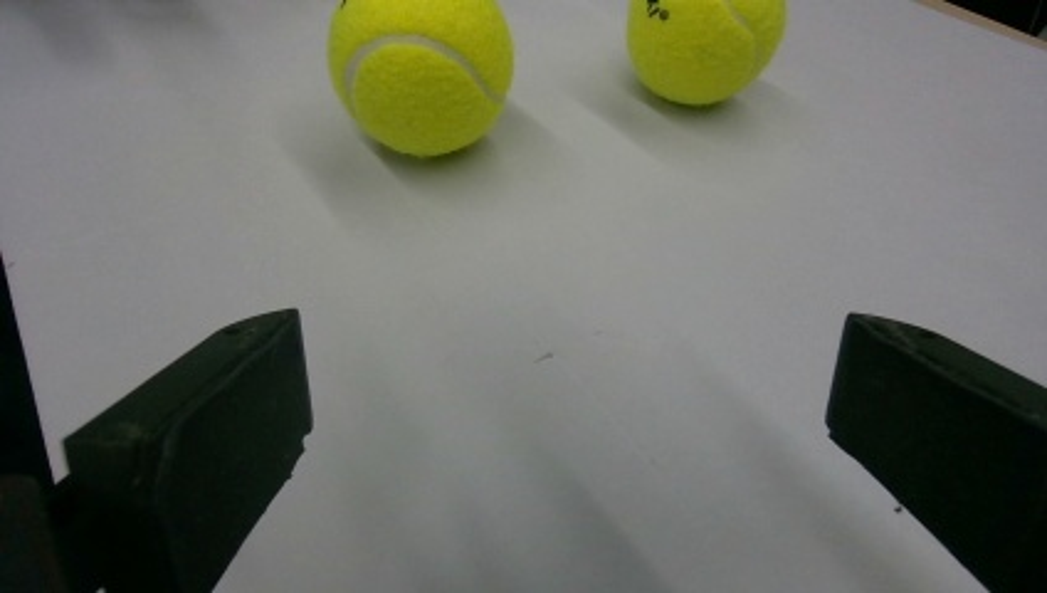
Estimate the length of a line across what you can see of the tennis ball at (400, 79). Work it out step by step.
Real size ~ 6.1 cm
Edge pixels: (332, 79), (509, 79)
Size in the image = 509 - 332 = 177 px
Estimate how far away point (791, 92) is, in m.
0.269
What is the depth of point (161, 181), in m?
0.196
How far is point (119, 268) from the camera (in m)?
0.169
